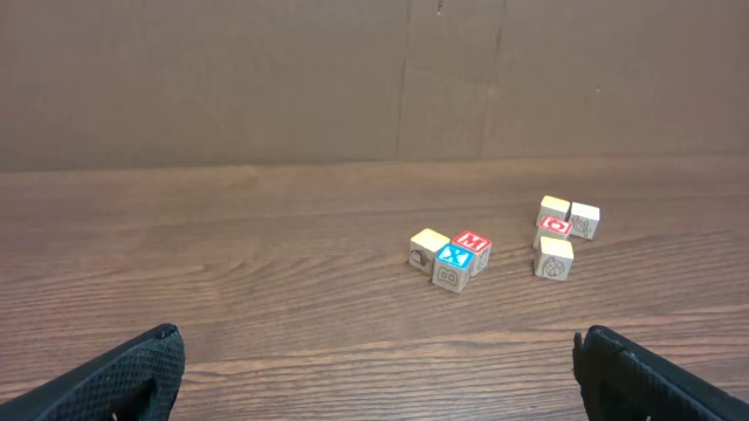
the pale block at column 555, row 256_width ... 34 mm
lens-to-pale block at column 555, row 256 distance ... 370 mm
